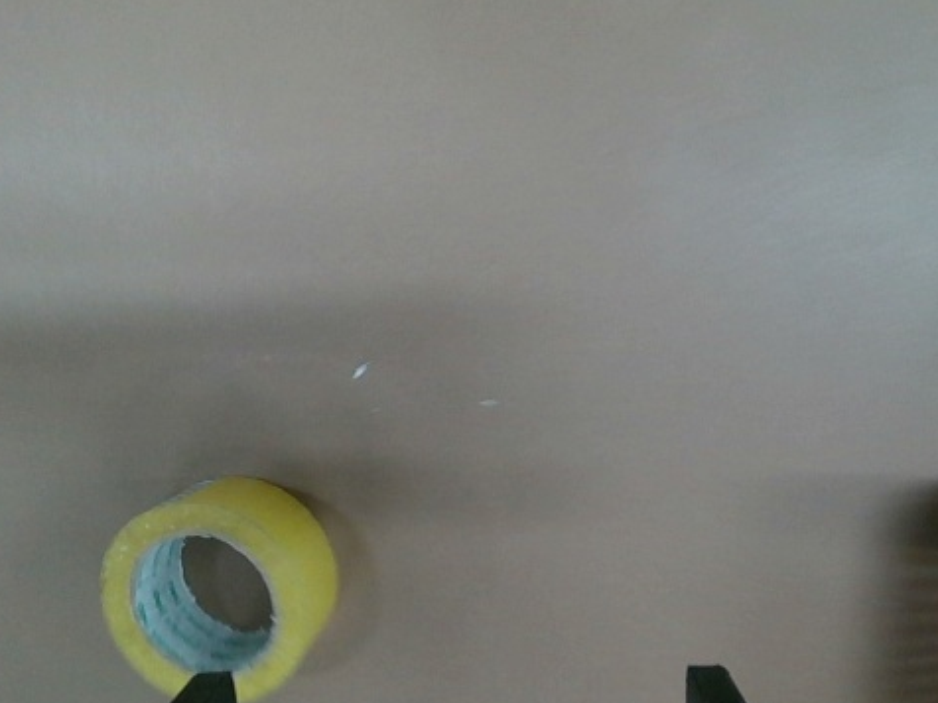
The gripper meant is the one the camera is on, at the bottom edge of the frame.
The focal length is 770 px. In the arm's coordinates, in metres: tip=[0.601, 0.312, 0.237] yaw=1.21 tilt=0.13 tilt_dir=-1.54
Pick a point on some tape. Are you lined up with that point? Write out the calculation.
Tape: at (168, 637)
Going straight down, the gripper lands at: (541, 447)
Offset right in the picture ≈ -0.177 m
Offset up in the picture ≈ -0.083 m
Picture right, in the arm's axes = (cos(yaw), sin(yaw)) = (cos(1.21), sin(1.21)) = (0.353, 0.936)
Picture up, in the arm's axes = (-sin(yaw), cos(yaw)) = (-0.936, 0.353)
Move = offset right * picture right + offset up * picture up = -0.177 * (0.353, 0.936) + (-0.083) * (-0.936, 0.353) = (0.015, -0.195) m
New position = tip + move = (0.601, 0.312) + (0.015, -0.195) = (0.616, 0.117) m
Distance to move = sqrt(0.015^2 + (-0.195)^2) = 0.196 m
Lined up (within 0.02 m)? 0.196 >= 0.02, so no
